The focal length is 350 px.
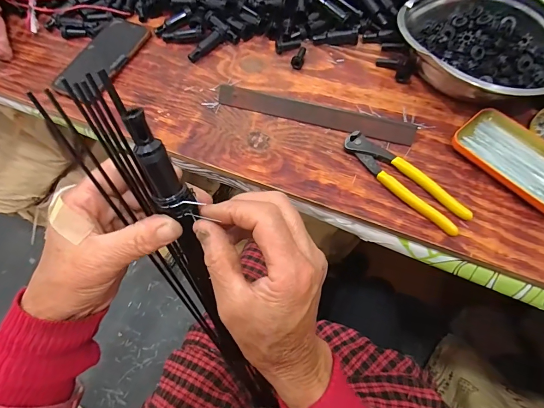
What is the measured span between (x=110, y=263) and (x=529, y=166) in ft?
1.53

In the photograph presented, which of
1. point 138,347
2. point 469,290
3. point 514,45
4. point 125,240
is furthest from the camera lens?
point 138,347

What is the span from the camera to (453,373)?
853 mm

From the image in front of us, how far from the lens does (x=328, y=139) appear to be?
0.45m

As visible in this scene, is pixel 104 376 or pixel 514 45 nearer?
pixel 514 45

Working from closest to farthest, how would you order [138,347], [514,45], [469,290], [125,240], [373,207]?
[125,240], [373,207], [514,45], [469,290], [138,347]

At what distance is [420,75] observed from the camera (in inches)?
19.16

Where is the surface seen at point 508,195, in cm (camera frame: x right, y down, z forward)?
(27.4, -1.0, 40.0)

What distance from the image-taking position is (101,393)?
3.449 ft

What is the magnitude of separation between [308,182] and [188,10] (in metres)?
0.37

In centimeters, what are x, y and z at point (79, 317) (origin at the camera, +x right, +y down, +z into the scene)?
(-14.0, 8.3, 25.2)

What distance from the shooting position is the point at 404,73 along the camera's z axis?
0.48 metres

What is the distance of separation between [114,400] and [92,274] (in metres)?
1.05

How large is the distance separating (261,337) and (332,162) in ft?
0.89

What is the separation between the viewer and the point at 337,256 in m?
1.10

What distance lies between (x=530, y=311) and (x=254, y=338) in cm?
100.7

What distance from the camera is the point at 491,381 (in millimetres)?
811

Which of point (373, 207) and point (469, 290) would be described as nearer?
point (373, 207)

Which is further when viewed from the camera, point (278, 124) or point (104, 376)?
point (104, 376)

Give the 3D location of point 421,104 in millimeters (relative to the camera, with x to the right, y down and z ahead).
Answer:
(203, -136, 470)

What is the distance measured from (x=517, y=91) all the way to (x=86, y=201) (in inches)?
18.91

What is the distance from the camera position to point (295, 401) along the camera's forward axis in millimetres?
235

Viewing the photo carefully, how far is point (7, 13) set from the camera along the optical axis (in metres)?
0.63
